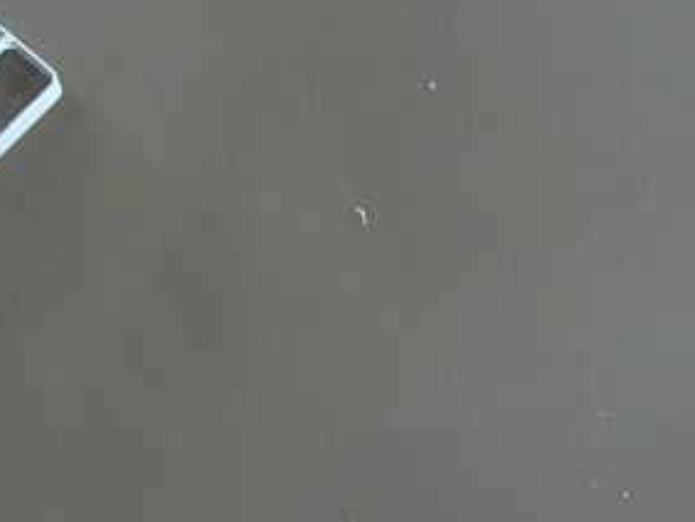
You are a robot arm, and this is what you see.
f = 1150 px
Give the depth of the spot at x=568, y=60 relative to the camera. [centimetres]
48.5 centimetres
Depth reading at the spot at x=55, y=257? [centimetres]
44.3 centimetres
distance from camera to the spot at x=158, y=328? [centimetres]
44.5 centimetres
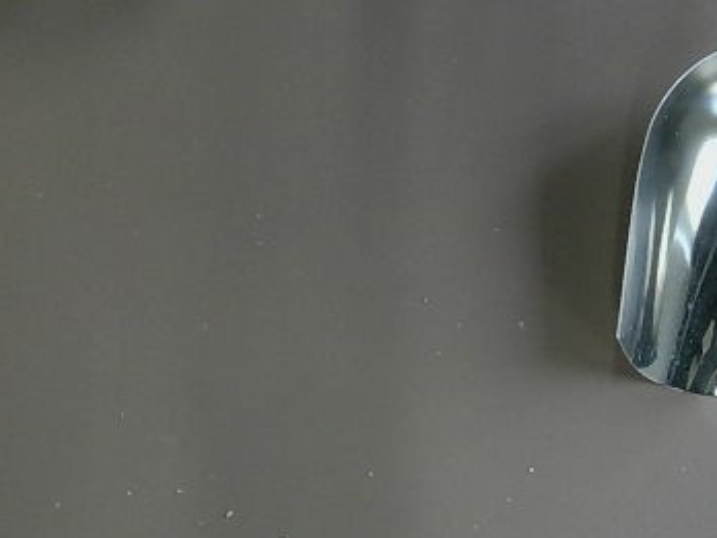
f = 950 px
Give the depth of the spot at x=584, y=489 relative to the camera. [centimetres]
40.2 centimetres
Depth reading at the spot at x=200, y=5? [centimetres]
44.3 centimetres
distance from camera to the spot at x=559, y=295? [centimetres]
40.9 centimetres
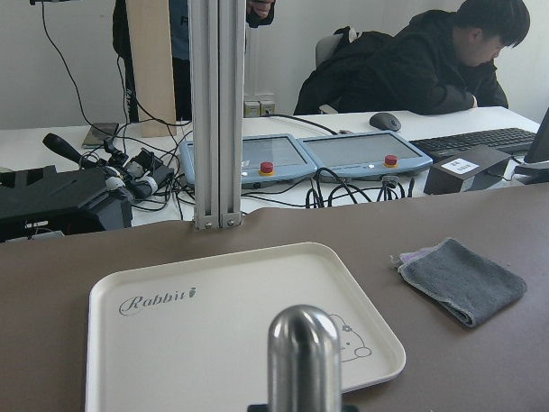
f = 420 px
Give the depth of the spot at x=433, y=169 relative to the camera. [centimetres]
93.4 centimetres
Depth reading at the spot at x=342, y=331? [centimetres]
46.1 centimetres
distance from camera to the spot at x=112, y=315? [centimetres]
45.9 centimetres
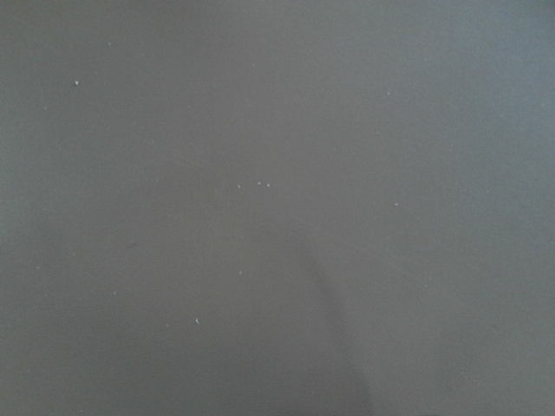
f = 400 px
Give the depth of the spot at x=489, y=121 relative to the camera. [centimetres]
17.6 centimetres
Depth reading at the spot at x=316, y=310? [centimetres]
16.8 centimetres
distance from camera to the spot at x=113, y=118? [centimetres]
18.6 centimetres
